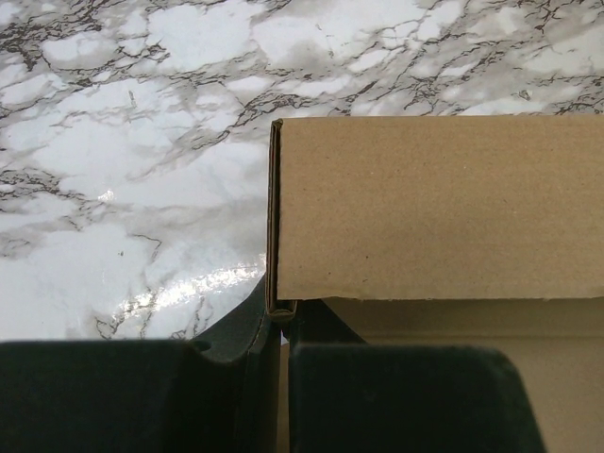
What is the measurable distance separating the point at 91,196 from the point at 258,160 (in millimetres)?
87

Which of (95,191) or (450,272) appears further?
(95,191)

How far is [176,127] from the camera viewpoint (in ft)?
0.64

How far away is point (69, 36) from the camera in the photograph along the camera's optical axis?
0.20m

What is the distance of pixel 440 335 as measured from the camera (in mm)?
164

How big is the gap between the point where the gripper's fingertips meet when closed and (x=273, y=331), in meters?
0.06

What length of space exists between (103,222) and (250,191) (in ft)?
0.25

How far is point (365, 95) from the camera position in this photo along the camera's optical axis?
7.79 inches

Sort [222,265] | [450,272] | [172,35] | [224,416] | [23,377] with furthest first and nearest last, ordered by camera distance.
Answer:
1. [172,35]
2. [222,265]
3. [450,272]
4. [224,416]
5. [23,377]

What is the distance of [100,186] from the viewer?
18.8 cm

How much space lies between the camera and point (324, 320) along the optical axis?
0.09 meters

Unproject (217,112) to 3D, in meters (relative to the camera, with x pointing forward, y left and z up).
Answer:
(0.195, 0.046, 0.063)

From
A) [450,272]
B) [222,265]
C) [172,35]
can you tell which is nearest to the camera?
[450,272]

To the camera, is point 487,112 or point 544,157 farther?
point 487,112

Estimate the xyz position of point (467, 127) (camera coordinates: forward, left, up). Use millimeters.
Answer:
(94, -42, 26)

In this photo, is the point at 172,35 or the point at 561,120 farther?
the point at 172,35

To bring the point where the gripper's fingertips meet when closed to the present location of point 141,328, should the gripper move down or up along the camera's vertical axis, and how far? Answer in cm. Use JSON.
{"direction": "down", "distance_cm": 2.8}

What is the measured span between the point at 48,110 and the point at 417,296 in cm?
21.2

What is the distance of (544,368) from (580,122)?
0.12m

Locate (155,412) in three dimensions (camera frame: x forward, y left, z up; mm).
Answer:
(30, 12, -15)

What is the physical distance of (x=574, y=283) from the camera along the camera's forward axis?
0.261 feet

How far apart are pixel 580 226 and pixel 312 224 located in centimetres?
6.1

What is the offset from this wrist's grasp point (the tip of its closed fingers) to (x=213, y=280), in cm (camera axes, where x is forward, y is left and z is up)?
(3.2, 3.8, -0.6)

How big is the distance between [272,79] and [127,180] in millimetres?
93

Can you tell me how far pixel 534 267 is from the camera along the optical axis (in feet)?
0.26

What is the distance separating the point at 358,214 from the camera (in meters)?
0.09

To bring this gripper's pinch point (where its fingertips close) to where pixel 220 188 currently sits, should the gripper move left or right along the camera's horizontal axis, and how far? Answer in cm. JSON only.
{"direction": "left", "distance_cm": 3.7}
